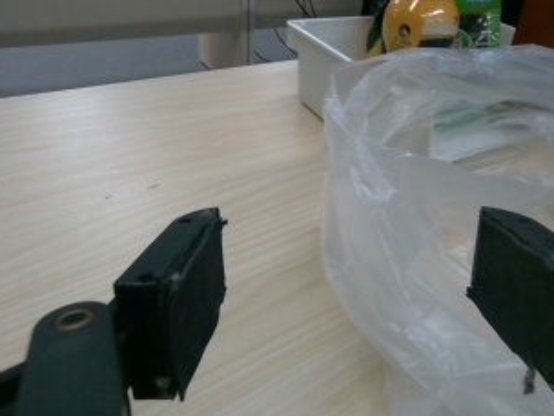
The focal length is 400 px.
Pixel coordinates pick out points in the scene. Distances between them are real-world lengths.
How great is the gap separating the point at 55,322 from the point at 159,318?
0.051 feet

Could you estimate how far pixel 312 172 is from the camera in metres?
0.35

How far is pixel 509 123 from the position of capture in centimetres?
25.9

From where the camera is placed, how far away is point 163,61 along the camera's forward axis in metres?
2.14

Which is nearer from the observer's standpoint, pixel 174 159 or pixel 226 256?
pixel 226 256

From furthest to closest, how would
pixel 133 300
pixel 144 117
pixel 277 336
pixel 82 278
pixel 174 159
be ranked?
pixel 144 117, pixel 174 159, pixel 82 278, pixel 277 336, pixel 133 300

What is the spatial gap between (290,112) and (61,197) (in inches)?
9.21

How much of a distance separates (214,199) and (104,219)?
0.250 feet

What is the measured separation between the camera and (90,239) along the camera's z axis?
0.894 ft

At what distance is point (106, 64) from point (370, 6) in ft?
6.37

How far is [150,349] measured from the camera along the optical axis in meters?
0.07

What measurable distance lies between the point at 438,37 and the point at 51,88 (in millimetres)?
1907

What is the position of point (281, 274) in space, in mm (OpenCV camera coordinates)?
(3, 43, 256)

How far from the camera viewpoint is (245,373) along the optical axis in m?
0.21

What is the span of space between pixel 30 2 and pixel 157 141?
1.24 m

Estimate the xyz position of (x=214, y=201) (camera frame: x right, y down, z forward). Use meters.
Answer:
(-0.047, -0.005, 0.309)

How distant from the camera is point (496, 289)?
87 mm

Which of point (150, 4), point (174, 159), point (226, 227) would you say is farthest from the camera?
point (150, 4)

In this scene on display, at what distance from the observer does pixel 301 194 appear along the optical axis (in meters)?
0.32

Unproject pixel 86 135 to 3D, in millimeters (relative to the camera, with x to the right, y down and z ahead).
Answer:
(-168, -64, 368)

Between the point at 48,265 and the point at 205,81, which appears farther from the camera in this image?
the point at 205,81

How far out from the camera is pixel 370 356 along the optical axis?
21.4cm

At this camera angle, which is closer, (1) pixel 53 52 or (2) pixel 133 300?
(2) pixel 133 300
